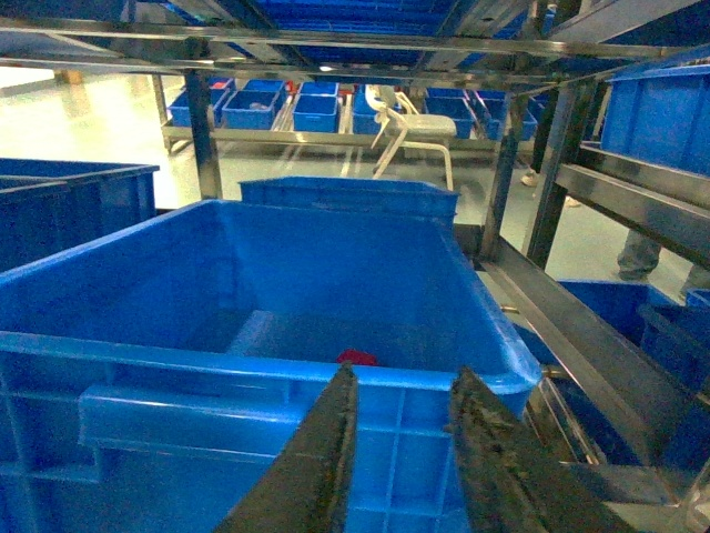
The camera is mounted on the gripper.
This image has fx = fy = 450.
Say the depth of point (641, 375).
48.0 centimetres.
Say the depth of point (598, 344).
57.0 centimetres.
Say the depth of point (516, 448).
7.3 centimetres.
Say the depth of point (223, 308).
65.1 centimetres.
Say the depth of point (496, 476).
7.2 centimetres.
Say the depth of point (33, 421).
22.2 centimetres.
